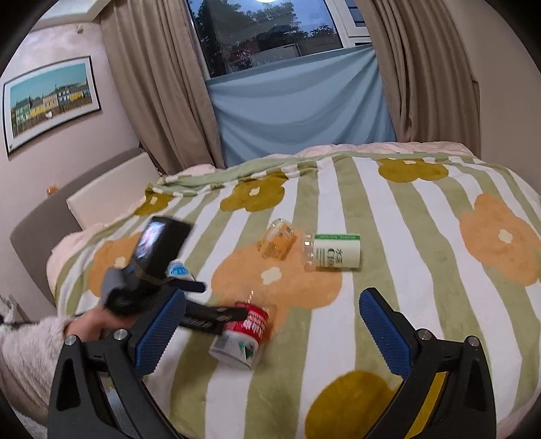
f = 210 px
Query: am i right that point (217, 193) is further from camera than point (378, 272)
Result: yep
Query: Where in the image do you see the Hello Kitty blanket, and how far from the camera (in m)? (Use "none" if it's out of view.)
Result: none
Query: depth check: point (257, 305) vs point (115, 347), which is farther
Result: point (257, 305)
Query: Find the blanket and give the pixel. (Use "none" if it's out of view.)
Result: (405, 270)
